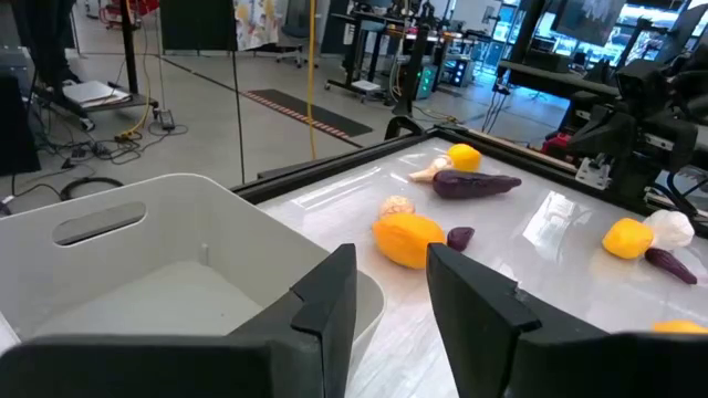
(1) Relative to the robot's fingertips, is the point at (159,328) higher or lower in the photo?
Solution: lower
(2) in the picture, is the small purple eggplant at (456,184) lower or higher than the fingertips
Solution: higher
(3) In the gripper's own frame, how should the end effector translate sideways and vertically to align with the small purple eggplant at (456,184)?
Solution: 0.127m to the right; 0.091m down
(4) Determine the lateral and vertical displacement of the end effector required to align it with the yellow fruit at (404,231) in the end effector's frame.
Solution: 0.035m to the right; 0.090m down
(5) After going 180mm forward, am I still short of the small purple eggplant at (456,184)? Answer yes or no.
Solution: yes
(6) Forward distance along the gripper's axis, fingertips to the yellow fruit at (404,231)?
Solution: 0.222m
